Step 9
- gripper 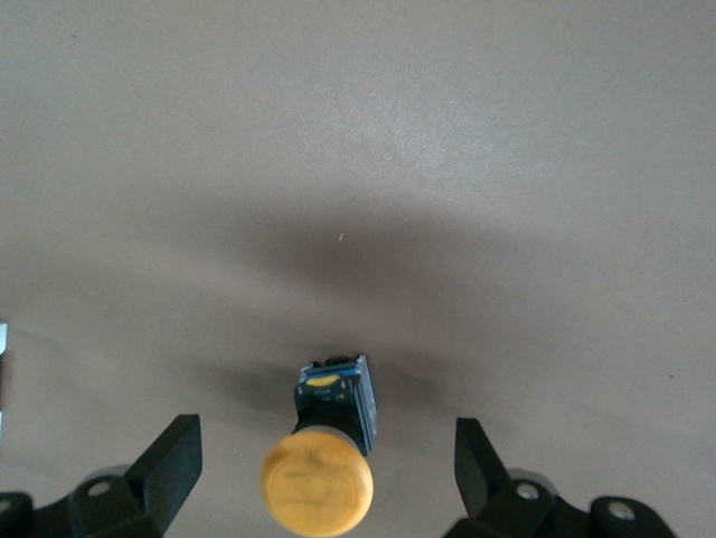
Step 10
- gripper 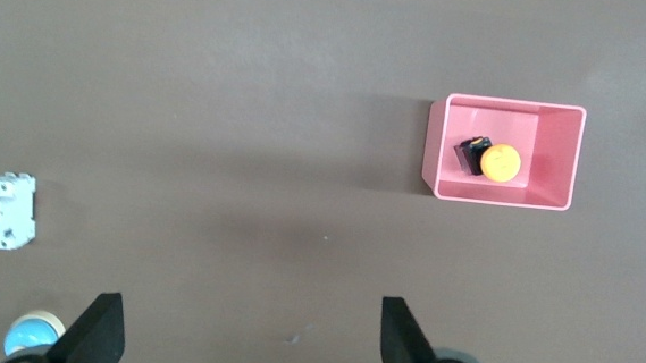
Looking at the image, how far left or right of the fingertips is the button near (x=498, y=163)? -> 22.7cm to the right
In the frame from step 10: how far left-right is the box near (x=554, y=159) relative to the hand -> 31.2cm to the right
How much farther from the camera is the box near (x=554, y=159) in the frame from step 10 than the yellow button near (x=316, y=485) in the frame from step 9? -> 34.3cm
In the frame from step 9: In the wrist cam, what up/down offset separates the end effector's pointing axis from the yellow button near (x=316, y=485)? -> 0.7cm down
